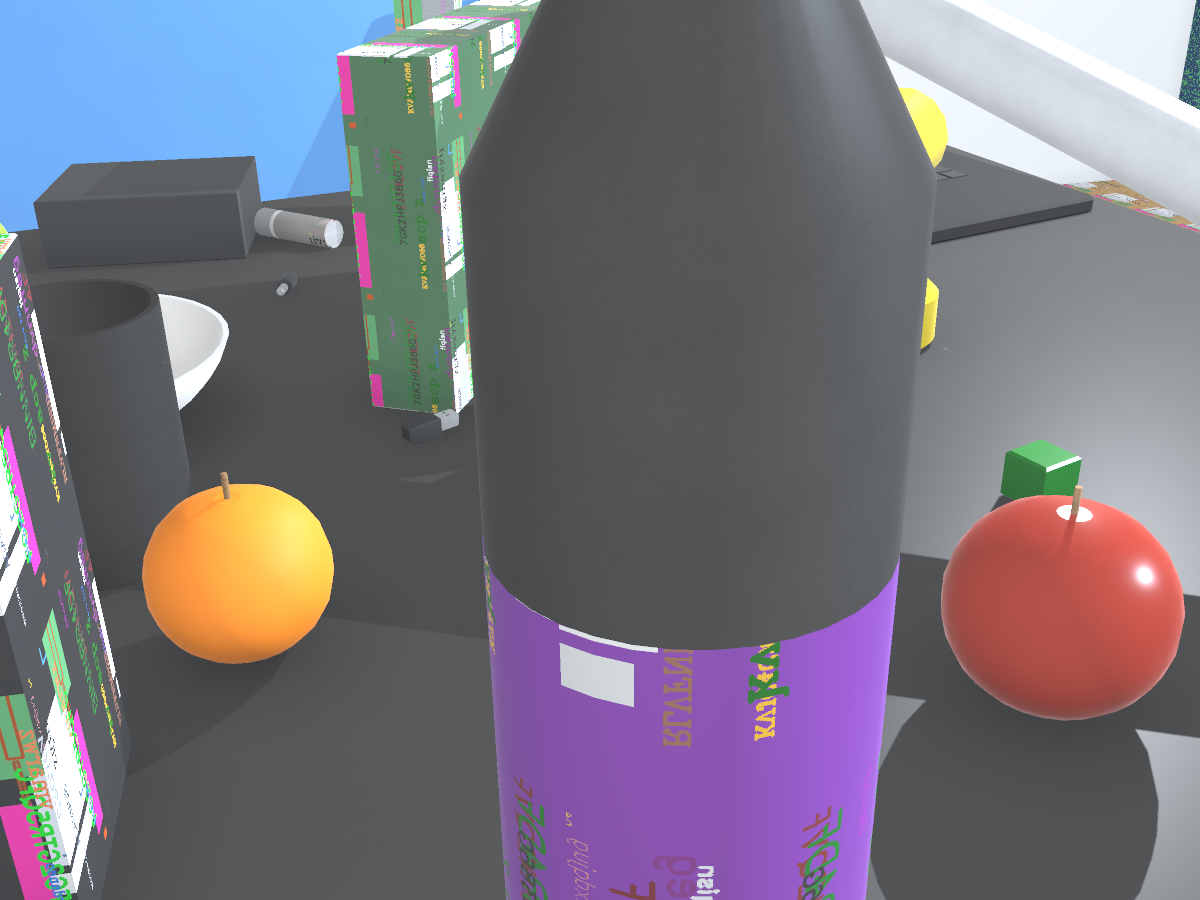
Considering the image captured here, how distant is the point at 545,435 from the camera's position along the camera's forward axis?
0.756 ft

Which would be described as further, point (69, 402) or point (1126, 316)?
point (1126, 316)

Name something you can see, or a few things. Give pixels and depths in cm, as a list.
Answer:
- plug [286, 283]: 87.3 cm
- box [149, 212]: 92.3 cm

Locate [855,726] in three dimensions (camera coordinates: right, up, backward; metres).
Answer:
(0.052, -0.056, -0.264)

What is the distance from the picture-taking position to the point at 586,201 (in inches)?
8.22

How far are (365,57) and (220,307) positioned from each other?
0.935 ft

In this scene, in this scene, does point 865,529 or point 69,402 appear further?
point 69,402

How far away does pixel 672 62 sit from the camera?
0.205 m

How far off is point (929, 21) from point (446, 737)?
16.42 inches

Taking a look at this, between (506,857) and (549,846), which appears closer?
(549,846)

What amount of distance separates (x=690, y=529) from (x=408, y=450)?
0.449m

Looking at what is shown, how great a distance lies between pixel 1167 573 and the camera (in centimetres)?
43.4

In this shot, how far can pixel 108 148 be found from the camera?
3.494ft

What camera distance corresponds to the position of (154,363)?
20.93 inches

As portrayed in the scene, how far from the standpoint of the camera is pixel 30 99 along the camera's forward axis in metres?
1.028

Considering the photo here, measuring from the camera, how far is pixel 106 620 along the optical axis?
52.8 centimetres

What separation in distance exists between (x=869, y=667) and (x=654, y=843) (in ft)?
0.182

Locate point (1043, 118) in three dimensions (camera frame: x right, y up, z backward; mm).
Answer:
(208, 156, -612)
